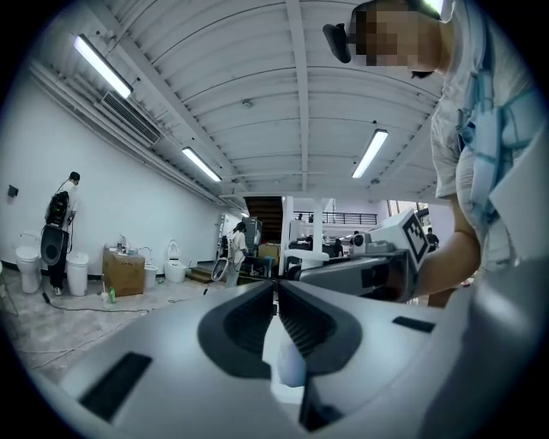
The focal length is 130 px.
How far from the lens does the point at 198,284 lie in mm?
2677

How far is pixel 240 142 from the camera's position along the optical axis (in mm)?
2121

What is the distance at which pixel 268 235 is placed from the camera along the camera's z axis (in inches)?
191.07

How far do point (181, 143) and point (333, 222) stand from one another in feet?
27.184

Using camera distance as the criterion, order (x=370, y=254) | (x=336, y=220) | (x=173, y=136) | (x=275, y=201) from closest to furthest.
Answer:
1. (x=370, y=254)
2. (x=173, y=136)
3. (x=275, y=201)
4. (x=336, y=220)

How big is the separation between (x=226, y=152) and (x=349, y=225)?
803.6cm

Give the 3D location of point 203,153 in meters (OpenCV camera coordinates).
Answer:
(-1.528, -1.382, 2.391)

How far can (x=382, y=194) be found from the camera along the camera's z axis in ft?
9.964

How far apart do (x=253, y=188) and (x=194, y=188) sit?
172.4cm

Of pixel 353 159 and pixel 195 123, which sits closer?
pixel 195 123

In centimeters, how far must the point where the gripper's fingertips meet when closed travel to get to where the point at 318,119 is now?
212.8

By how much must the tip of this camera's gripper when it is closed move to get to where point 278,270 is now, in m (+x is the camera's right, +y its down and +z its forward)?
(0.072, 1.336, 3.189)

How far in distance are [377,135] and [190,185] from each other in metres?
4.035

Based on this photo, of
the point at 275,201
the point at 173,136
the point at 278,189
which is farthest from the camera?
the point at 275,201

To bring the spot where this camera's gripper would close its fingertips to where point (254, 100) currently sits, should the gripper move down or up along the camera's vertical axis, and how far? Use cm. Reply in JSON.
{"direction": "up", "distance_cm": 159.5}

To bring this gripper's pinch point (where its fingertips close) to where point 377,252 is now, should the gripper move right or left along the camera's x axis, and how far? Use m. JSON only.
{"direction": "right", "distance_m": 0.120}

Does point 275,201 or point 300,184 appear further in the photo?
point 275,201

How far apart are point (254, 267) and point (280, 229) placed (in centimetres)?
199.3

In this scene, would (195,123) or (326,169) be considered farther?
(326,169)

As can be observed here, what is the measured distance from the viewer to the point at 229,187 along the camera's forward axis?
3952 millimetres

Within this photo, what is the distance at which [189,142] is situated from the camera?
2.037 metres

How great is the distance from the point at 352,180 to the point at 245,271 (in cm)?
362.5

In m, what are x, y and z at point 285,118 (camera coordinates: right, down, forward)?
(0.142, -1.447, 1.599)

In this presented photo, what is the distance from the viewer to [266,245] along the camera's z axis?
334.6 cm

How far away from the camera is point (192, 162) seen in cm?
266.7

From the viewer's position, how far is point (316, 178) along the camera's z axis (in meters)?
3.127

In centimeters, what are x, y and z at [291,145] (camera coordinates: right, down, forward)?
(28.4, -131.3, 212.9)
